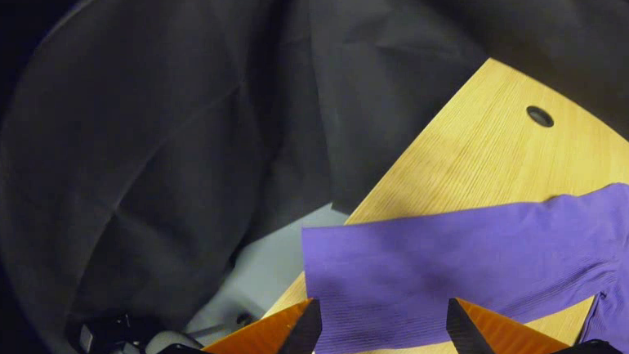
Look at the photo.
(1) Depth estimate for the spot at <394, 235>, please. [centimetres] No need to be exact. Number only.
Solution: 22
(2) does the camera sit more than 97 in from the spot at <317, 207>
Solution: No.
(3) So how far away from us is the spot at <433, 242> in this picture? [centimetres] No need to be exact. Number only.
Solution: 21
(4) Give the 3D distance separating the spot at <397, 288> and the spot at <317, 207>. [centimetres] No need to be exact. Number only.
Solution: 91
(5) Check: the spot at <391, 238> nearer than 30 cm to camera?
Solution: Yes.
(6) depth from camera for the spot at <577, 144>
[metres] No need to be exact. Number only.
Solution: 0.27
